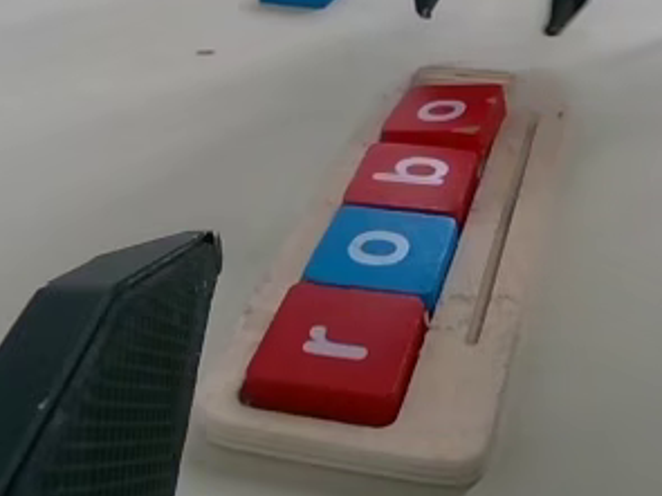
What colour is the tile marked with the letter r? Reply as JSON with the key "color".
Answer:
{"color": "red"}
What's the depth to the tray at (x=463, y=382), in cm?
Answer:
Around 20.0 centimetres.
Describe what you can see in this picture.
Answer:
A wooden holder on a pale surface contains four square letter tiles in a row that spell "robo", with black gripper parts visible at the edges of the view.
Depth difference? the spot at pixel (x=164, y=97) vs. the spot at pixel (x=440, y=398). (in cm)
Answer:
Around 14.6 centimetres.
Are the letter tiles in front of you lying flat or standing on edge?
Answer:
Lying flat
